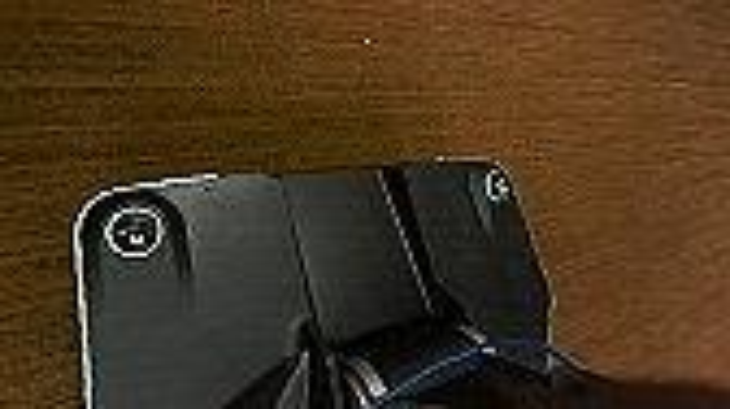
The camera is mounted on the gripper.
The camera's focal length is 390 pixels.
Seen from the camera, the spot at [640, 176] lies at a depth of 1.235 meters.
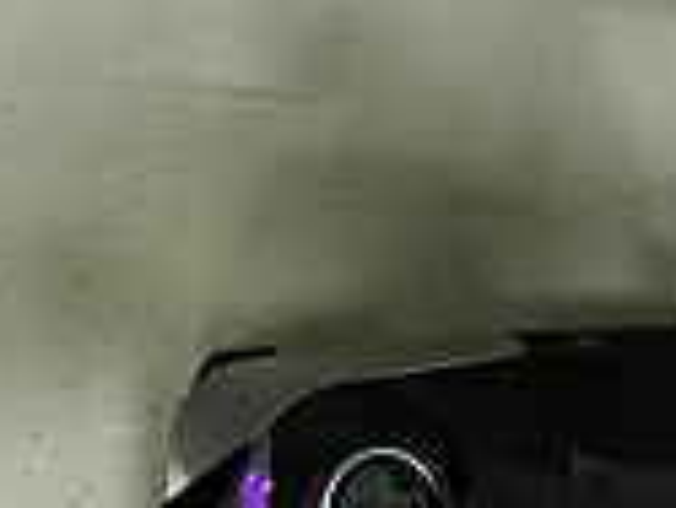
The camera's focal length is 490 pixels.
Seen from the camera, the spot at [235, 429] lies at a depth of 0.215 meters.
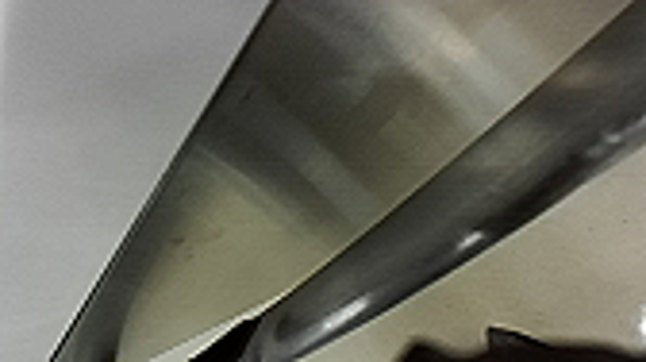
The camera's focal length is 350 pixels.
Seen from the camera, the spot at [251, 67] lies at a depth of 0.150 meters.
